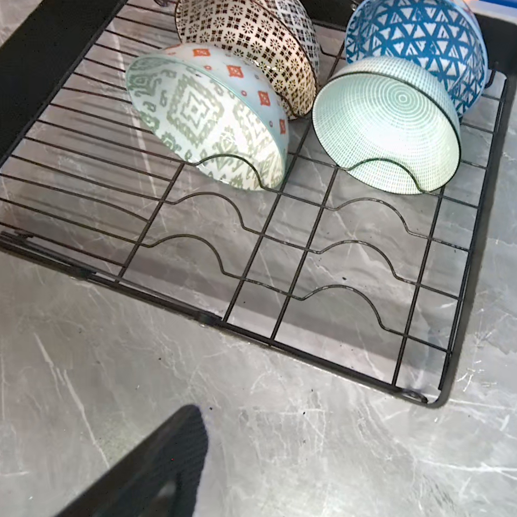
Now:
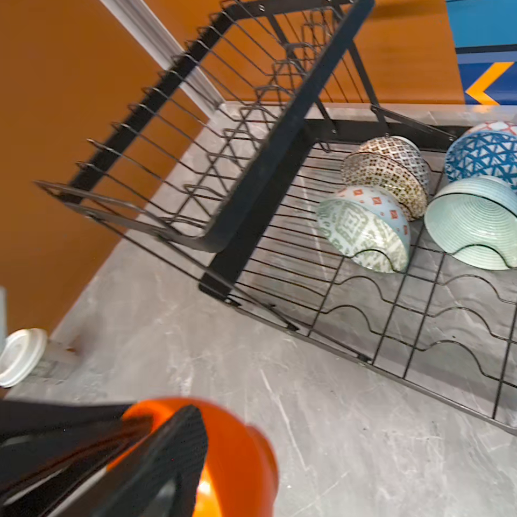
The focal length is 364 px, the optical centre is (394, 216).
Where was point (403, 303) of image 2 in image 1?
[275, 234]
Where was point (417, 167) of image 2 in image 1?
[304, 31]
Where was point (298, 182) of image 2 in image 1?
[108, 42]
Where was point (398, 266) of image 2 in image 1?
[269, 181]
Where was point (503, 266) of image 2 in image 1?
[413, 189]
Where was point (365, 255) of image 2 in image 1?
[219, 163]
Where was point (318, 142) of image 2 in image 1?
out of view
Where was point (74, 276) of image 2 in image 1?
out of view
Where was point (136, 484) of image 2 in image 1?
on the gripper
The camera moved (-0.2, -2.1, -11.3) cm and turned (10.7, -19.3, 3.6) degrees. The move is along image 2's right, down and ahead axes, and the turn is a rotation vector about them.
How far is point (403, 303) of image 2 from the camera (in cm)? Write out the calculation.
In image 1: (275, 234)
Lens distortion: small
Corrected for the turn = (275, 234) rotated by (-10.7, 19.3, -3.6) degrees = (404, 305)
Parallax in y = 305 − 303 = 2 px, too small to triangulate
Depth by eye ≈ 42.8 cm
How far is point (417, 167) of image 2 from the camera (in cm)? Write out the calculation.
In image 1: (304, 31)
Lens distortion: small, but non-square pixels can throw off triangulation
Depth by eye ≈ 40.7 cm
